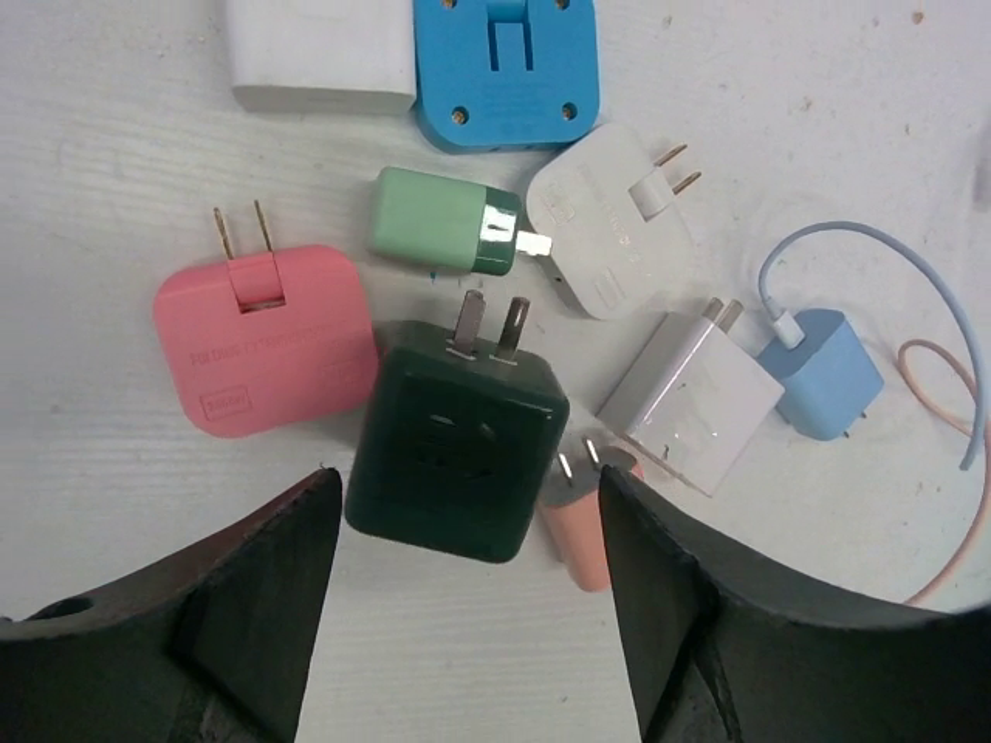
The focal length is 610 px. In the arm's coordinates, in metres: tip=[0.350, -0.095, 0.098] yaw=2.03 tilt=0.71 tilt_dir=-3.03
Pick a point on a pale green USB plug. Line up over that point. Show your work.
Pale green USB plug: pixel (431, 220)
Spot straight below the gripper: (454, 451)
Error right in the picture ≈ 0.000 m
Error up in the picture ≈ 0.065 m
Picture right, in the arm's axes = (cos(yaw), sin(yaw)) = (cos(2.03), sin(2.03)) = (-0.443, 0.896)
Picture up, in the arm's axes = (-sin(yaw), cos(yaw)) = (-0.896, -0.443)
Move = error right · picture right + error up · picture up = 0.000 · (-0.443, 0.896) + 0.065 · (-0.896, -0.443) = (-0.058, -0.029) m
New position = tip + move = (0.350, -0.095) + (-0.058, -0.029) = (0.292, -0.124) m
Length of the move = √((-0.058)² + (-0.029)²) = 0.065 m
Already lined up (within 0.02 m)? 0.065 ≥ 0.02, so no
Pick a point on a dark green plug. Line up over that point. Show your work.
Dark green plug: pixel (466, 418)
Spot straight below the gripper: (454, 451)
Error right in the picture ≈ 0.004 m
Error up in the picture ≈ 0.009 m
Picture right, in the arm's axes = (cos(yaw), sin(yaw)) = (cos(2.03), sin(2.03)) = (-0.443, 0.896)
Picture up, in the arm's axes = (-sin(yaw), cos(yaw)) = (-0.896, -0.443)
Move = error right · picture right + error up · picture up = 0.004 · (-0.443, 0.896) + 0.009 · (-0.896, -0.443) = (-0.010, 0.000) m
New position = tip + move = (0.350, -0.095) + (-0.010, 0.000) = (0.340, -0.095) m
Length of the move = √((-0.010)² + 0.000²) = 0.010 m
Already lined up (within 0.02 m)? 0.010 < 0.02, so yes
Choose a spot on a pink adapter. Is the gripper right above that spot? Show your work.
Pink adapter: pixel (267, 339)
Spot straight below the gripper: (454, 451)
Error right in the picture ≈ -0.051 m
Error up in the picture ≈ 0.028 m
Picture right, in the arm's axes = (cos(yaw), sin(yaw)) = (cos(2.03), sin(2.03)) = (-0.443, 0.896)
Picture up, in the arm's axes = (-sin(yaw), cos(yaw)) = (-0.896, -0.443)
Move = error right · picture right + error up · picture up = -0.051 · (-0.443, 0.896) + 0.028 · (-0.896, -0.443) = (-0.002, -0.058) m
New position = tip + move = (0.350, -0.095) + (-0.002, -0.058) = (0.348, -0.153) m
Length of the move = √((-0.002)² + (-0.058)²) = 0.058 m
Lined up (within 0.02 m)? 0.058 ≥ 0.02, so no
